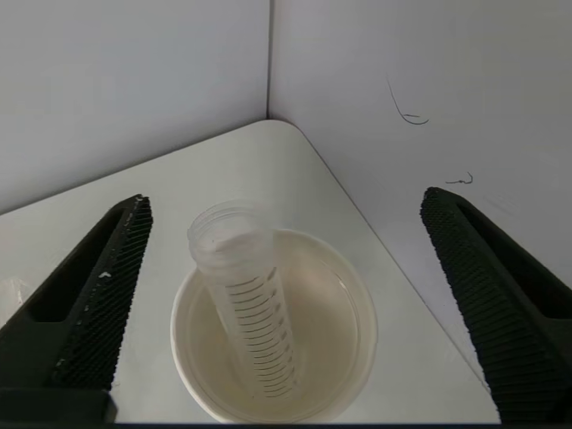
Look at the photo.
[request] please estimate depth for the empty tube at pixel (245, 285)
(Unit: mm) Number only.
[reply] 160
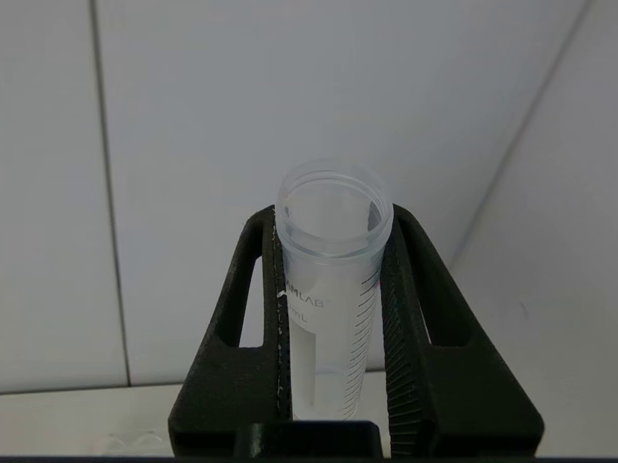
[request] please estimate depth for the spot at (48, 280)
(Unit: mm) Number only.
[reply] 413
